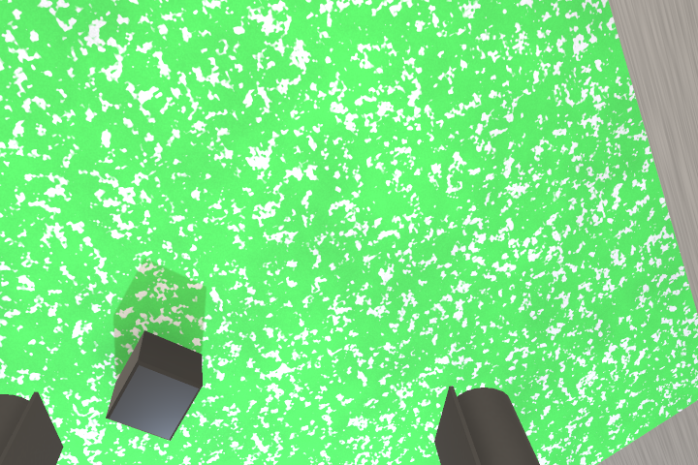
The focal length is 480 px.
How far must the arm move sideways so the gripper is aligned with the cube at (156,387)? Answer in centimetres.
4.4 centimetres to the left
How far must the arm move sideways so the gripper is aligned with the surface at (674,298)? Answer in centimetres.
23.1 centimetres to the right
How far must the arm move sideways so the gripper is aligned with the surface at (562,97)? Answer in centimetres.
14.2 centimetres to the right
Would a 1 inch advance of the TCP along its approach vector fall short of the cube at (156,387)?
Yes
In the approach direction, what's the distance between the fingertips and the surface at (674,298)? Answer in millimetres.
136 millimetres
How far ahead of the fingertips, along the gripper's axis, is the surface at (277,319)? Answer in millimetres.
100 millimetres
